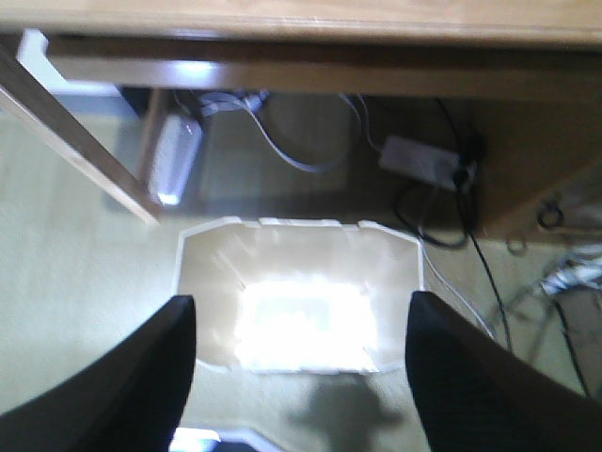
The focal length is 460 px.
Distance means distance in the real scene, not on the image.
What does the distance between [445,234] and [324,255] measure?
45.4cm

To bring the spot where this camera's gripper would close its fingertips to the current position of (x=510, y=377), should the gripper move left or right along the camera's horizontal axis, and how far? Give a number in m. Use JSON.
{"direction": "right", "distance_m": 0.034}

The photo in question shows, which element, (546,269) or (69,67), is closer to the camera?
(69,67)

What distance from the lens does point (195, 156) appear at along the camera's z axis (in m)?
1.162

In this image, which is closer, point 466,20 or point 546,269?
point 466,20

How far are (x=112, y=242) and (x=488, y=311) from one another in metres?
0.874

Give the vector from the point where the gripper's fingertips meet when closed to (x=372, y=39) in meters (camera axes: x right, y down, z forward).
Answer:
(0.055, -0.170, 0.261)

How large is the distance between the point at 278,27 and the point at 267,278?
2.122 ft

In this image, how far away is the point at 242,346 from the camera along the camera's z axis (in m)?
0.994

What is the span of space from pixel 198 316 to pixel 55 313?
0.487 metres

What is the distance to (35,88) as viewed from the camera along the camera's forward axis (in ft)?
1.909

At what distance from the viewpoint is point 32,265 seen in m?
1.086

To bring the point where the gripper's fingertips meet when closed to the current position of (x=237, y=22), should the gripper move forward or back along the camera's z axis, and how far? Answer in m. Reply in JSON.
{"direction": "forward", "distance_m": 0.255}

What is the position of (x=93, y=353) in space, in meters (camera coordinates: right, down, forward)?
(-0.460, 0.310, 1.025)

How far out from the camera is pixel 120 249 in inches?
43.07

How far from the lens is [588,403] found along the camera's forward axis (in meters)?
0.070

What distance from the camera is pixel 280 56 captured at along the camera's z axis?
17.00 inches

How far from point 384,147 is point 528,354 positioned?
1.861 feet

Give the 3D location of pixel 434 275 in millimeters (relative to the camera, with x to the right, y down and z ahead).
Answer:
(296, 146, 1072)

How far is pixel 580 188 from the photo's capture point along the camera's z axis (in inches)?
28.37

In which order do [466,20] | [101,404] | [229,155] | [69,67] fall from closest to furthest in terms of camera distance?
[101,404] → [466,20] → [69,67] → [229,155]

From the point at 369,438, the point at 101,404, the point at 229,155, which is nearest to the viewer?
the point at 101,404

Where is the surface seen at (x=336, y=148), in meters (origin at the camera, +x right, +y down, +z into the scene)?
(0.080, -0.159, 1.168)

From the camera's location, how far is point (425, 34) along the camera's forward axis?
37.2 cm

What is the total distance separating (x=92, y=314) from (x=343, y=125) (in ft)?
2.430

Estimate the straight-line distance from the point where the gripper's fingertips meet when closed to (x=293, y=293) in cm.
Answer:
91.6
